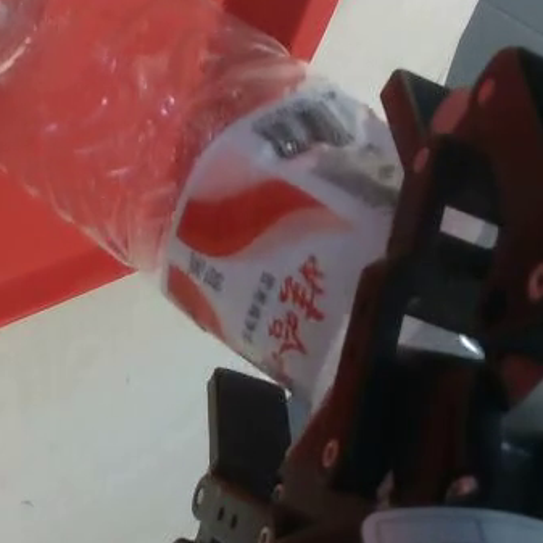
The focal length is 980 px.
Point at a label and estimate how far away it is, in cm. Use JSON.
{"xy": [286, 208], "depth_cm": 21.0}
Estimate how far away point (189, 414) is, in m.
0.647
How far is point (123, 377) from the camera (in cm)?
53.3
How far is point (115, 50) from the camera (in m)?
0.243
